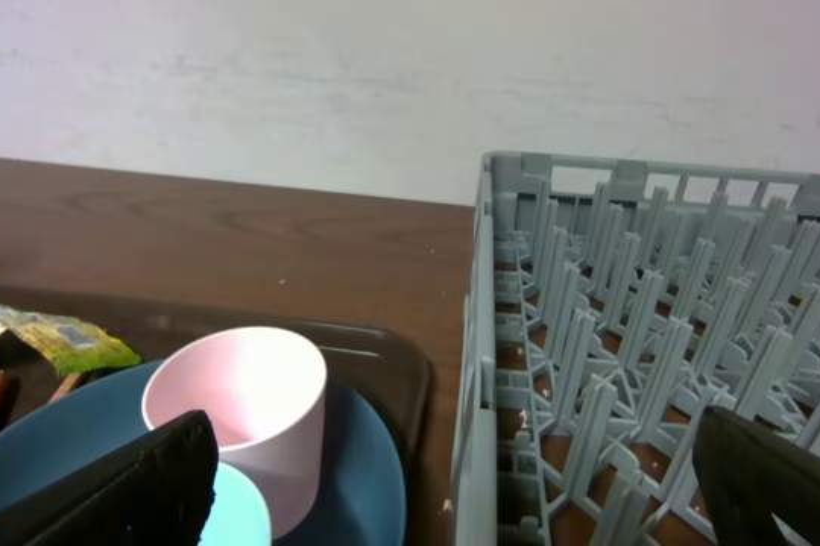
range to the plate @ <88, 423> from gripper tips (cm): 24.4
measured fingertip distance to the brown tray @ <375, 361> (cm): 27.0
